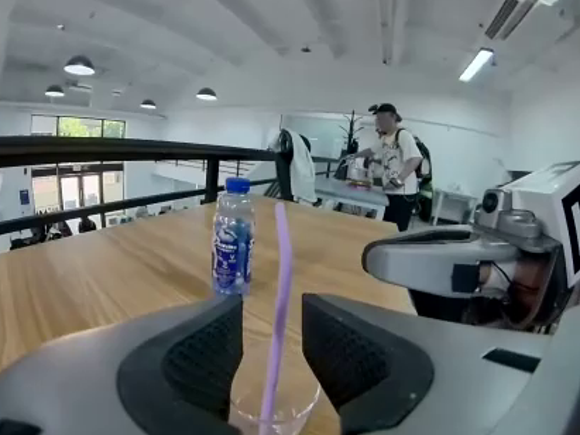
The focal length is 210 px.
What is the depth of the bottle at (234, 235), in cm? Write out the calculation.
Physical span ~ 6.4 cm
Edges: (214, 234), (253, 237)
Span in the image = sqrt((253 - 214)**2 + (237 - 234)**2) = 39 px
Depth = focal length * physical span / span in the image = 210 * 6.4 / 39 = 34.5 cm
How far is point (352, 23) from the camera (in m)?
3.26
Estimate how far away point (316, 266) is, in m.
0.51
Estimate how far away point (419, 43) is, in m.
3.18
